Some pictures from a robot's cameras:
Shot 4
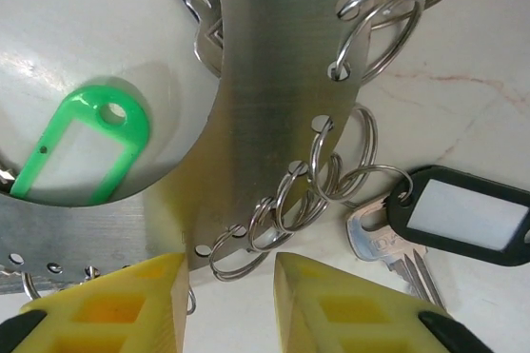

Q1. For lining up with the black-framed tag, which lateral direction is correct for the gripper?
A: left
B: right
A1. B

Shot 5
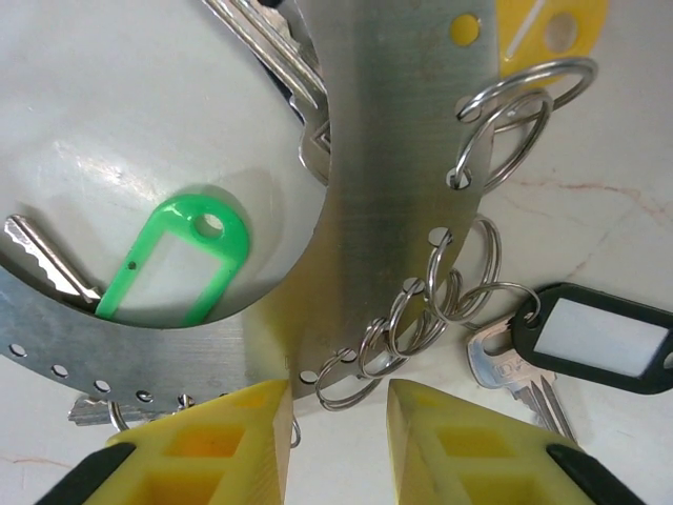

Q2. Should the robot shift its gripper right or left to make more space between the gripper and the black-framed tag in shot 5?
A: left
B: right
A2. A

